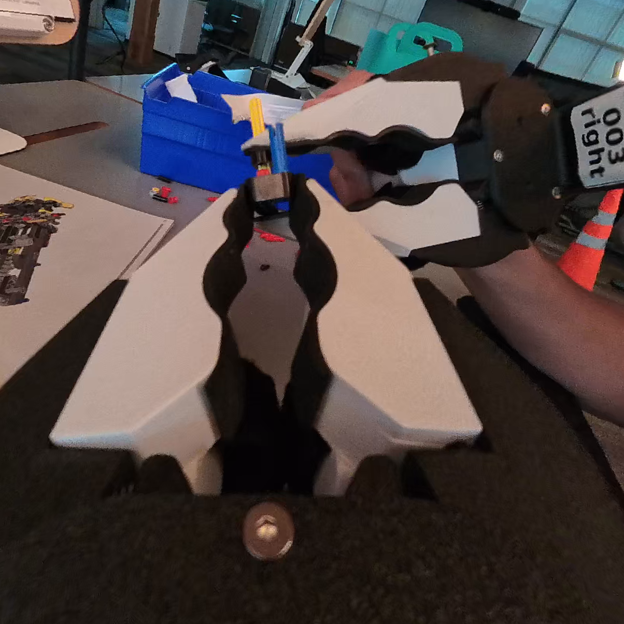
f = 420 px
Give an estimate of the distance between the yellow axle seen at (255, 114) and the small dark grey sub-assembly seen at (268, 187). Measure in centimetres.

4.8 cm

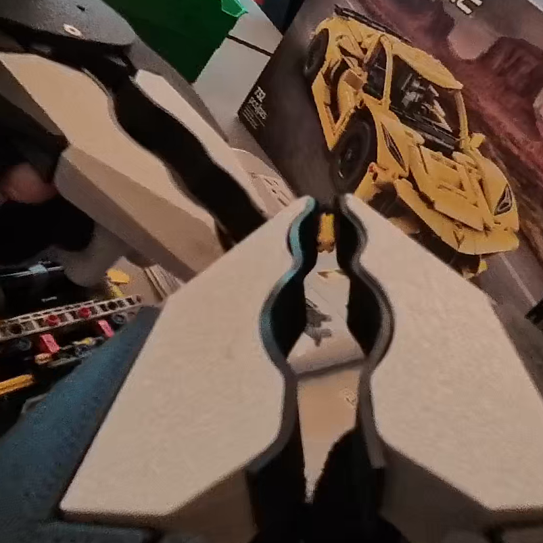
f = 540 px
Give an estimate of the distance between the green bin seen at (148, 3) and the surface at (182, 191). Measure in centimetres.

43.3 cm

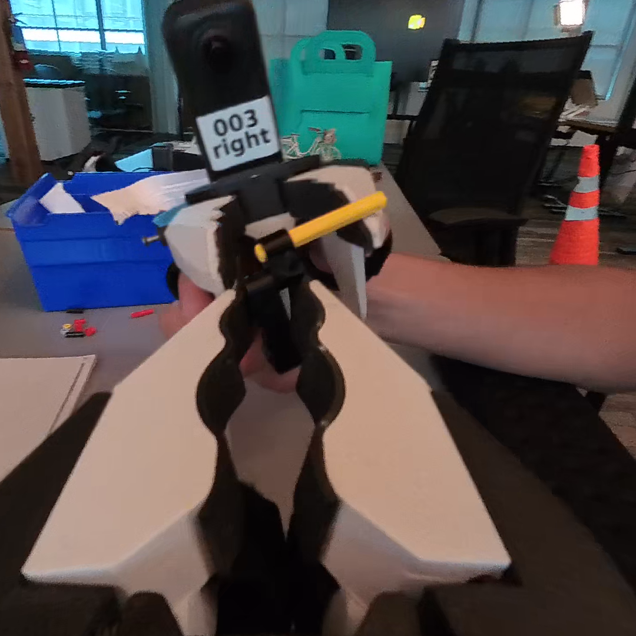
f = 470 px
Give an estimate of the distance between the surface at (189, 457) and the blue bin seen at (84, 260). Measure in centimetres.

43.4 cm

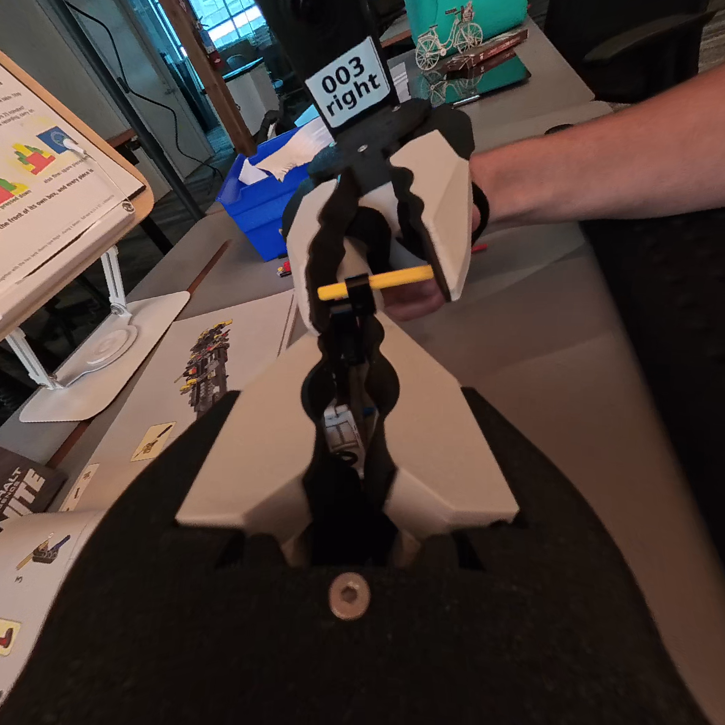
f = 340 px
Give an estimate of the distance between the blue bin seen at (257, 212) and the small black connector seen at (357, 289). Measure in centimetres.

38.2 cm

